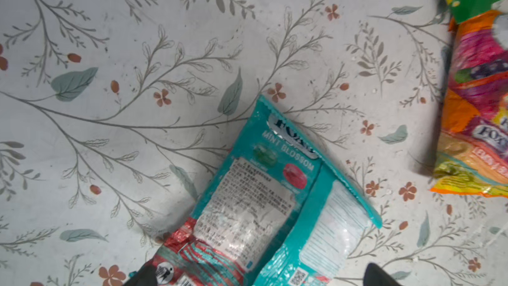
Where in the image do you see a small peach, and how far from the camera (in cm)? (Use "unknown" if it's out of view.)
unknown
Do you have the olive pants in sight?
No
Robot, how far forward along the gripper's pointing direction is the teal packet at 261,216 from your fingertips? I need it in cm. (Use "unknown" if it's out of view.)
5.1
